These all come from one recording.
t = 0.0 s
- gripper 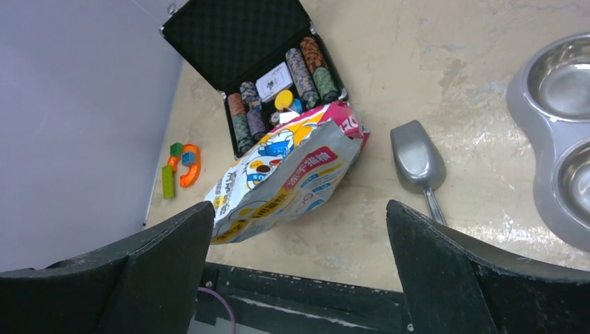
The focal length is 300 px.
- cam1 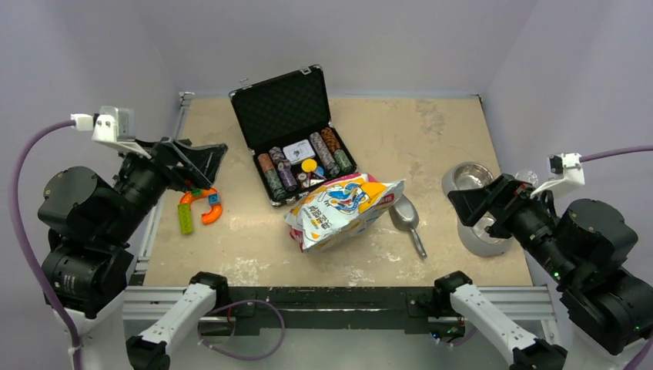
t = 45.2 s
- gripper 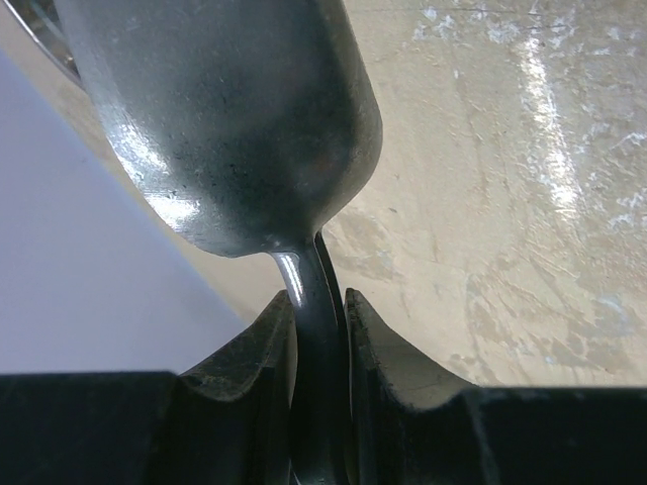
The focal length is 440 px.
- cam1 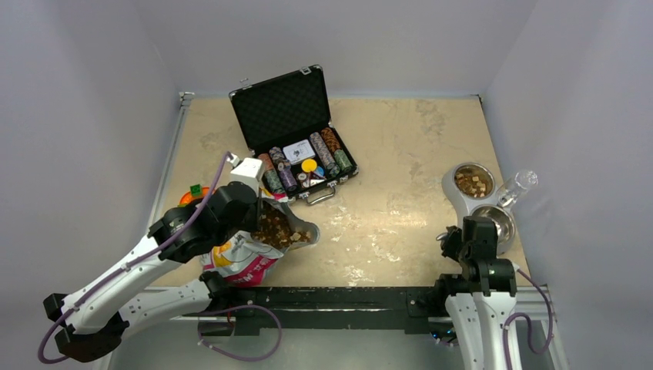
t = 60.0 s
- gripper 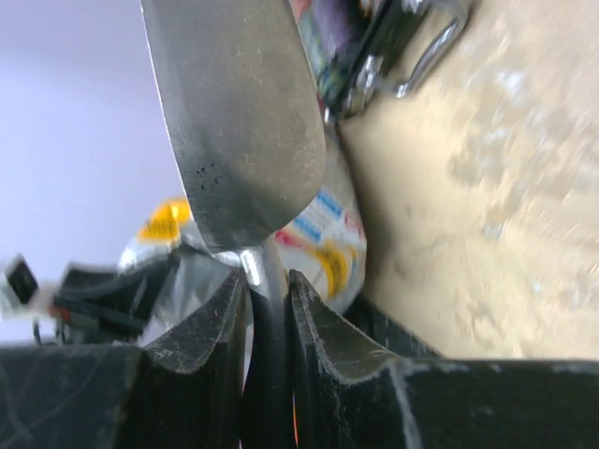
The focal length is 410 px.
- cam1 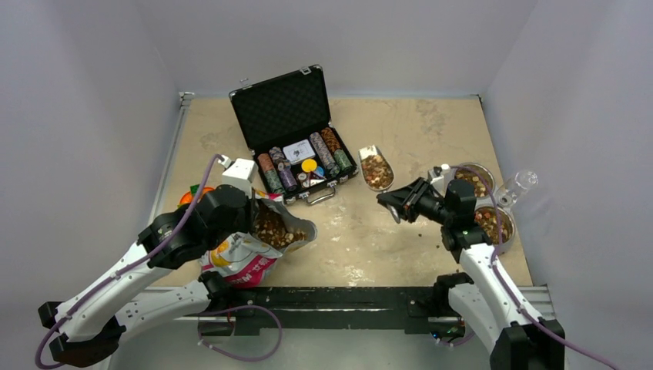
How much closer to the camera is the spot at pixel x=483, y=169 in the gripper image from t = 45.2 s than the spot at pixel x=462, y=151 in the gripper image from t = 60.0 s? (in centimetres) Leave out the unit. 10
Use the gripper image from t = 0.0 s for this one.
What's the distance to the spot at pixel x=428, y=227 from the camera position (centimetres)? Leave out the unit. 11
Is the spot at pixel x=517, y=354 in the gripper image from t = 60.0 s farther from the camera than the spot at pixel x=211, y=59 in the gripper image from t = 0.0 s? No.
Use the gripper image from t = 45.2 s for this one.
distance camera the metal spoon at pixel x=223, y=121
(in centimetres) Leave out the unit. 9
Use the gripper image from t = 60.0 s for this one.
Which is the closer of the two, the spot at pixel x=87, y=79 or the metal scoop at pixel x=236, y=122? metal scoop at pixel x=236, y=122
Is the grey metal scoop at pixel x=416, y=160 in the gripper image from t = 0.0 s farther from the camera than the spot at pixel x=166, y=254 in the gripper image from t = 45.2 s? No.
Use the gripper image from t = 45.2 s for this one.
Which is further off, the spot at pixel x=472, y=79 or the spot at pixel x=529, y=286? spot at pixel x=529, y=286
